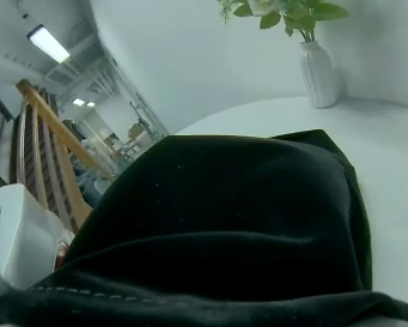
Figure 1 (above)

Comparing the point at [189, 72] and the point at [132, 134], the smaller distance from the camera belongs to the point at [189, 72].
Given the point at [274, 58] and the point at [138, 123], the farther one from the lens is the point at [138, 123].
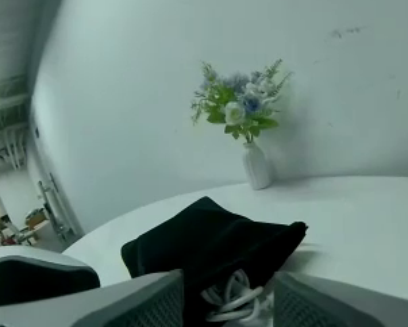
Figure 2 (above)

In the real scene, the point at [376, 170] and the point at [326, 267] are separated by 0.3 metres, point to point.
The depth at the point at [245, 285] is 0.2 metres.
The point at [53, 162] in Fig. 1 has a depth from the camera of 1.7 metres.
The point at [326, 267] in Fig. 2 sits 0.2 metres from the camera.
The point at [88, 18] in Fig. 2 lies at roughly 1.0 metres from the camera.
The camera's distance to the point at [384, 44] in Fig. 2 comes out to 0.3 metres.
